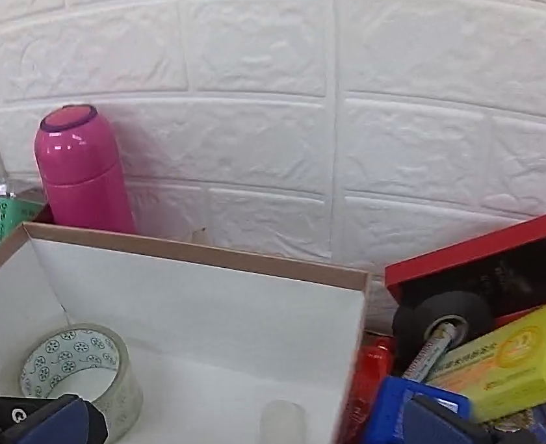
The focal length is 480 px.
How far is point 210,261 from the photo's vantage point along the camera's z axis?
30.3 centimetres

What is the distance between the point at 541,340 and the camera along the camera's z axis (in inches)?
9.94

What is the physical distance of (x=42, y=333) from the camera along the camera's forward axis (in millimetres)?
367

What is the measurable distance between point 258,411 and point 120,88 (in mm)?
264

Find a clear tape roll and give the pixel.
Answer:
(85, 375)

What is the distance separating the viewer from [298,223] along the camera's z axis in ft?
1.26

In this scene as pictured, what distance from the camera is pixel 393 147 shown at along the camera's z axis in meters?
0.33

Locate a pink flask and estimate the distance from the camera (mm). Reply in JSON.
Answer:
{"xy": [82, 172], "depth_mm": 333}

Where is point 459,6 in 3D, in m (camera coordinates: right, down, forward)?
(0.115, -0.135, 0.264)

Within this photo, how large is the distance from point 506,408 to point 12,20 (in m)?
0.46

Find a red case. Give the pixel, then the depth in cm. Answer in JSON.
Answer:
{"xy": [488, 270], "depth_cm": 31.6}

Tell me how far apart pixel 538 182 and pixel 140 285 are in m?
0.29

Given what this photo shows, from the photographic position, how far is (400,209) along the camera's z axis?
0.35m

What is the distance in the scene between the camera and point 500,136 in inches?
11.84

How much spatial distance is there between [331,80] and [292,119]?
41 mm

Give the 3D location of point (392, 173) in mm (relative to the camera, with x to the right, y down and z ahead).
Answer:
(85, -35, 339)

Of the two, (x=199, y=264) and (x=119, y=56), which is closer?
(x=199, y=264)

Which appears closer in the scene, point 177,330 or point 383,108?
point 383,108

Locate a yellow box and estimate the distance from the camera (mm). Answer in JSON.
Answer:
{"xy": [504, 361], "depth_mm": 267}

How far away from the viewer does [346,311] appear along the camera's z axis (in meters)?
0.29
